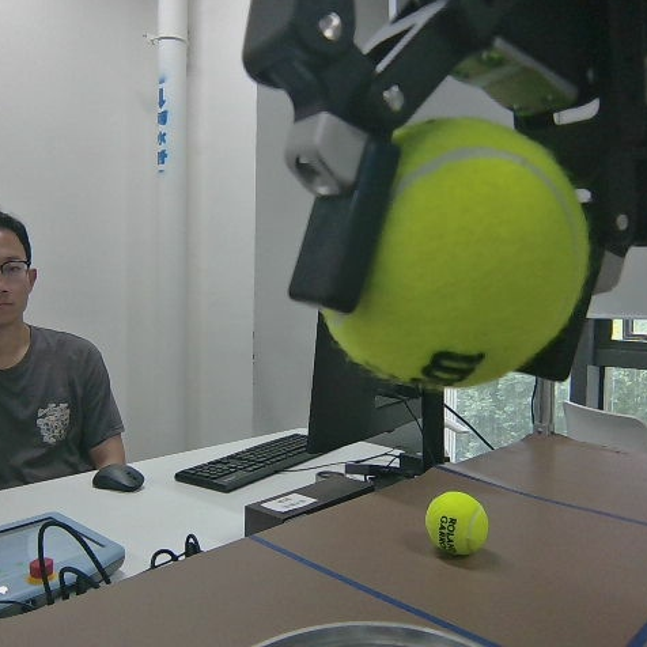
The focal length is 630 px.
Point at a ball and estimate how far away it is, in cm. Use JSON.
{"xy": [477, 273], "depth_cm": 16.6}
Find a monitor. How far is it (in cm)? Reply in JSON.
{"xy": [356, 405], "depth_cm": 109.8}
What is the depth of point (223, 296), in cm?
243.5
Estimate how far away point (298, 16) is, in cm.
14.6
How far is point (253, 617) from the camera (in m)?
0.565
